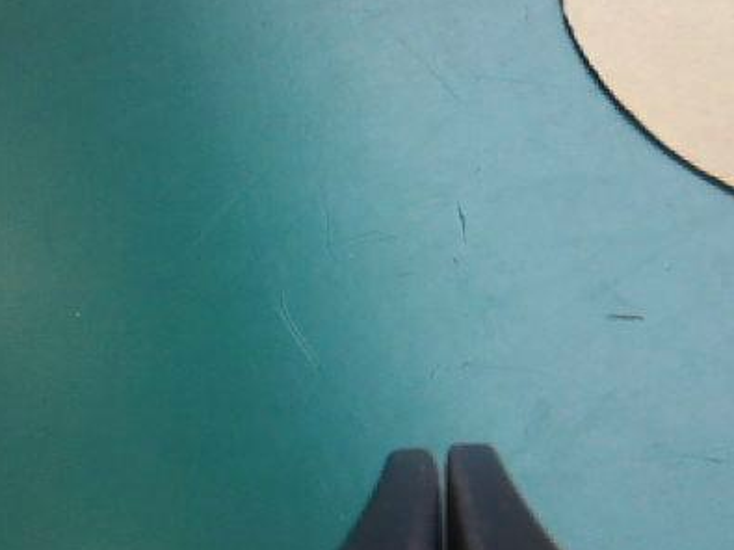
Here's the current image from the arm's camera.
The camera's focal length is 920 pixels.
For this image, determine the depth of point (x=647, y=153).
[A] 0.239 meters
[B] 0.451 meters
A
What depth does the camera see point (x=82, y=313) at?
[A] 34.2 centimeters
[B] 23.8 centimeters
B
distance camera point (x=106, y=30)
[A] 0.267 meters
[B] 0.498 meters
A
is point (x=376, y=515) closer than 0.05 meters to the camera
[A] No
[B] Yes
A
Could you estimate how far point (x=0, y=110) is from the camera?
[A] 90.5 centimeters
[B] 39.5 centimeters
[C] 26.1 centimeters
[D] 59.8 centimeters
C
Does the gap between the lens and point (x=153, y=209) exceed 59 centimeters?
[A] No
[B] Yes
A
